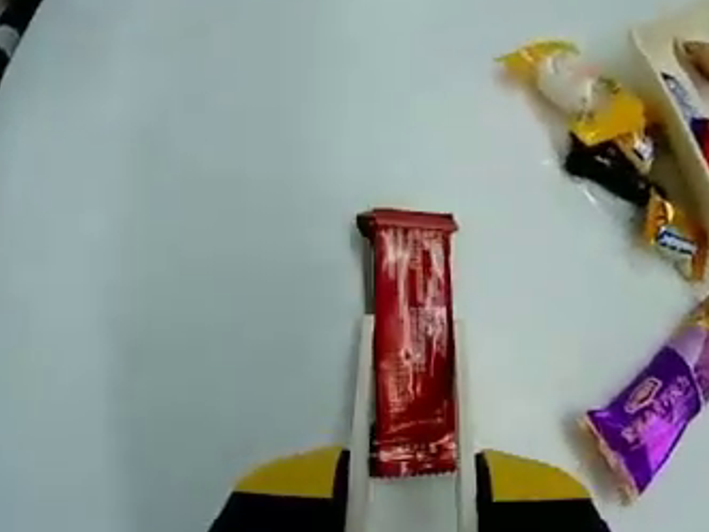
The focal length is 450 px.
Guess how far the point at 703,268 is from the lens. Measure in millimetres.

around 153 mm

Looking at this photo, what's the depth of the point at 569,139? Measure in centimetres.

around 18.3 cm

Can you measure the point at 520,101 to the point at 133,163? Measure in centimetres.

around 18.7 cm

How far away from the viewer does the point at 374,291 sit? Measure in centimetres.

around 14.6 cm

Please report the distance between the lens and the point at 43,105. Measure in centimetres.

around 22.1 cm

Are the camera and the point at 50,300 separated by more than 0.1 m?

yes

